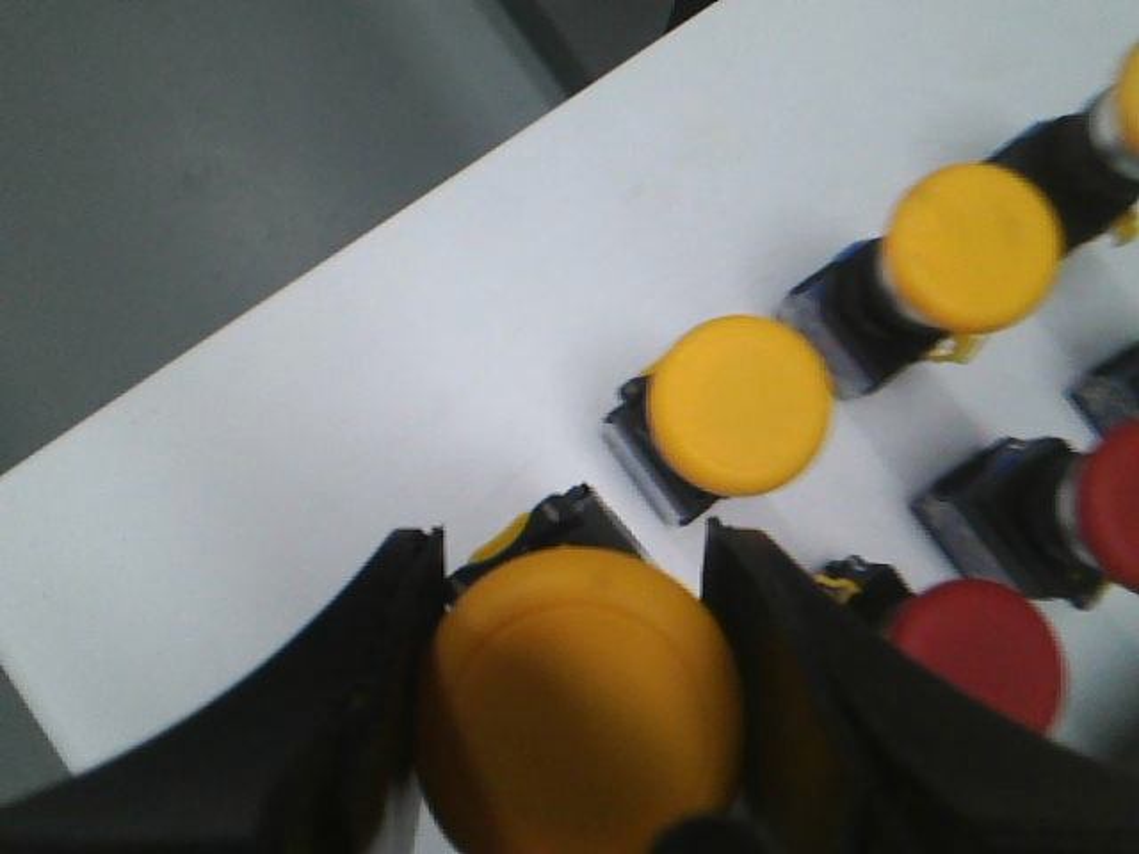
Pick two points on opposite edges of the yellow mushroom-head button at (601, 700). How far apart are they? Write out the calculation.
Real size: about 3.7 cm
Edges: (426, 700), (739, 700)
Apparent size = 739 - 426 = 313 px
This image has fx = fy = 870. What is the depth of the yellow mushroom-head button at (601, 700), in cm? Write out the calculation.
Depth = focal length * real size / apparent size = 870 * 3.7 / 313 = 10.3 cm
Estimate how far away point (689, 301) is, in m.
0.262
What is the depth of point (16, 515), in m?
0.235
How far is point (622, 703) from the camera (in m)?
0.098
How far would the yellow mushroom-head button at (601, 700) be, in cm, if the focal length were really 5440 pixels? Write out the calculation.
Depth = focal length * real size / apparent size = 5440 * 3.7 / 313 = 64.3 cm
